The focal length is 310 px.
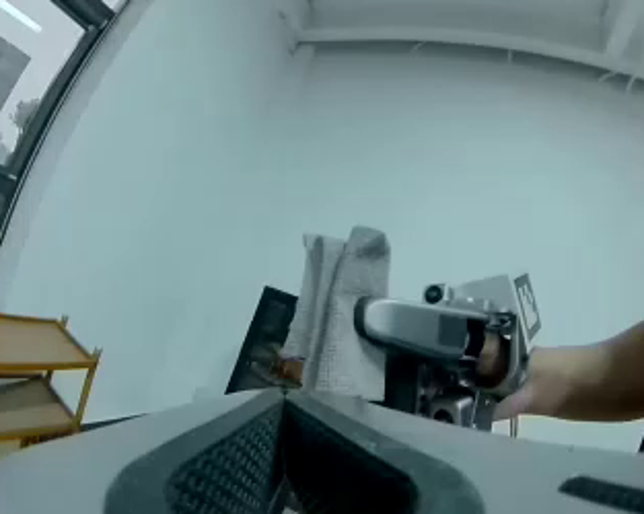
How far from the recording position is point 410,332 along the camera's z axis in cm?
18.3

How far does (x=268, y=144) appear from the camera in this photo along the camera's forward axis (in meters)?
1.77

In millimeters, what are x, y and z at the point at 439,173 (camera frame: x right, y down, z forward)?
(581, -402, 1474)

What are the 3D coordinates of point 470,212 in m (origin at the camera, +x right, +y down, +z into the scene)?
(0.693, -0.200, 1.400)

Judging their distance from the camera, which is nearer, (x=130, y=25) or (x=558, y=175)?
(x=130, y=25)

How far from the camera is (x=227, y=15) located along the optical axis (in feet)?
4.12

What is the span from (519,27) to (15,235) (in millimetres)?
2606

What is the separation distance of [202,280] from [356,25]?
72.81 inches

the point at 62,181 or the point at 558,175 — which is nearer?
the point at 62,181

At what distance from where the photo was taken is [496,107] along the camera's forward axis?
1458 mm

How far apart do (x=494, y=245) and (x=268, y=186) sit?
1.20 metres

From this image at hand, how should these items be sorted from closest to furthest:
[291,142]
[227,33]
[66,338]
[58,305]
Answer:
1. [66,338]
2. [58,305]
3. [227,33]
4. [291,142]

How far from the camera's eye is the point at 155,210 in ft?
4.05

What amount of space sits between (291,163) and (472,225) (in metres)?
1.00

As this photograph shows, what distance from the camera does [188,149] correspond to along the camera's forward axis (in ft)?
4.31

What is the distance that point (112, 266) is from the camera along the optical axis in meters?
1.10

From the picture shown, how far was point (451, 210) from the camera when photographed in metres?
1.42

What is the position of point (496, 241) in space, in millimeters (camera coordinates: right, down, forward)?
(792, -64, 1341)

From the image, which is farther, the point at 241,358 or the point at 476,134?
the point at 476,134

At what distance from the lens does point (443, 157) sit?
1486mm

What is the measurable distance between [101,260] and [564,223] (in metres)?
2.01

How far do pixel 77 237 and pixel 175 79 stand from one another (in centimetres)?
78.8

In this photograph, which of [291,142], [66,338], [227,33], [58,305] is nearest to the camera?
[66,338]
